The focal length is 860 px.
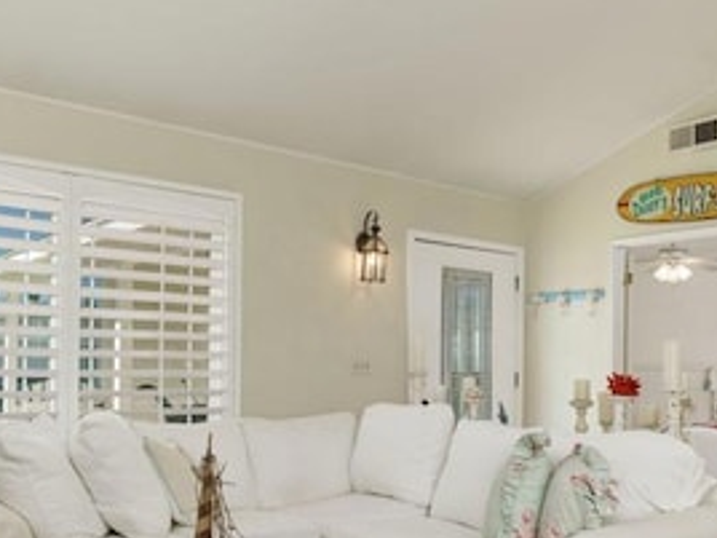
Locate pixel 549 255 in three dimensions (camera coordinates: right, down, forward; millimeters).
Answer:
(1469, -95, 6530)

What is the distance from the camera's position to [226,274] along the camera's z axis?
5052 millimetres

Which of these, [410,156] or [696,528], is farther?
[410,156]

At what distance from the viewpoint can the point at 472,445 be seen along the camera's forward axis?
3.89 meters

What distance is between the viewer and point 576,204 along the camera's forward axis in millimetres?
6339

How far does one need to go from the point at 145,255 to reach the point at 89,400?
32.3 inches

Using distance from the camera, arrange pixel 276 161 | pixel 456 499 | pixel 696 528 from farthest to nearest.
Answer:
1. pixel 276 161
2. pixel 456 499
3. pixel 696 528

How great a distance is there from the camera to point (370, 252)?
5.66 m

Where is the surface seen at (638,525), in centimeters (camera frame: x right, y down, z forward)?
(97, 89, 290)

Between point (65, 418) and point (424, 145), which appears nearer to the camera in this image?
point (65, 418)

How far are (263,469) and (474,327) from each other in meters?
2.51

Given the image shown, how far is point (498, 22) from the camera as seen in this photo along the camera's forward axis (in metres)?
4.36

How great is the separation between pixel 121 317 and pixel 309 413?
53.7 inches

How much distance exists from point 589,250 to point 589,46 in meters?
1.89

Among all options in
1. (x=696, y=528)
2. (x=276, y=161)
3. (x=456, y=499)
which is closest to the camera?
(x=696, y=528)

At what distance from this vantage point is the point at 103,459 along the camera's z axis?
137 inches

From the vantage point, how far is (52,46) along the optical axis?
4041 mm

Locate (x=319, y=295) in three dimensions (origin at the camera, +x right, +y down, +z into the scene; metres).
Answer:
(-0.24, 0.18, 5.45)

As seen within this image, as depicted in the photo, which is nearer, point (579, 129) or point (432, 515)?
point (432, 515)

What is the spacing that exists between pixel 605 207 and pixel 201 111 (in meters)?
2.96

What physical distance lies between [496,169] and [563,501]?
3.49m

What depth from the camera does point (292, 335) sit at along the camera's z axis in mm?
5298

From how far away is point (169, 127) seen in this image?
4.89 m
